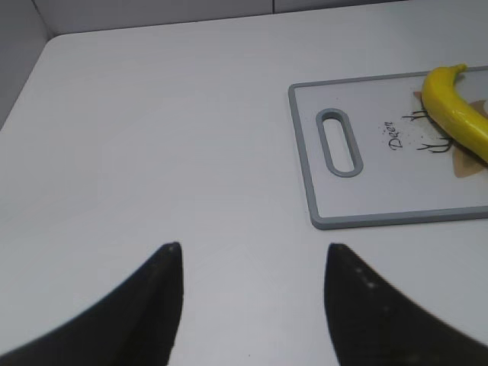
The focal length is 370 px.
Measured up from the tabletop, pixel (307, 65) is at 0.0 cm.
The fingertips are 22.0 cm off the tabletop.
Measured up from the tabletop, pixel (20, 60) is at 2.7 cm.
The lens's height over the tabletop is 33.3 cm.
